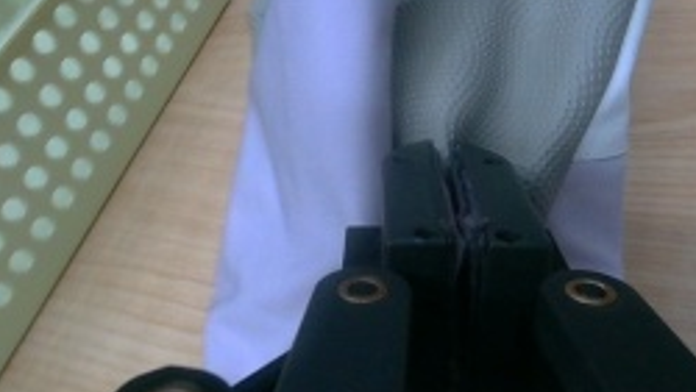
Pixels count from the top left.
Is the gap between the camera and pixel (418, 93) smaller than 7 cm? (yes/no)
no

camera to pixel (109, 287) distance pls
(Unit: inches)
about 10.0 in

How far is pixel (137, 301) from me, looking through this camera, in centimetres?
about 24.4 cm

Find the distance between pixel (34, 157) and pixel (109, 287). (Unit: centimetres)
about 6.0 cm

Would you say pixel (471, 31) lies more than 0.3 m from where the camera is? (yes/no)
no

